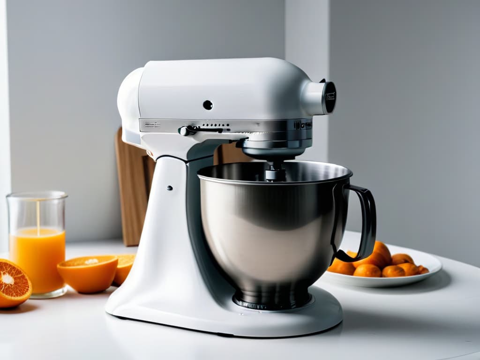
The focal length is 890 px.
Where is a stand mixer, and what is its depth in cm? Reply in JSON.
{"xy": [234, 204], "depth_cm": 107.9}
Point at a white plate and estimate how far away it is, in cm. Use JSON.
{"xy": [386, 281], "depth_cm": 128.0}
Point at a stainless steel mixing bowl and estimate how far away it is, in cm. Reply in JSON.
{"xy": [279, 227], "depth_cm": 107.0}
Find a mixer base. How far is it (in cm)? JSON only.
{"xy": [241, 317], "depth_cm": 110.6}
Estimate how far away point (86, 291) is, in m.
1.284
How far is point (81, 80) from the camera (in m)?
1.670
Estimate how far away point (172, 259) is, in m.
1.171
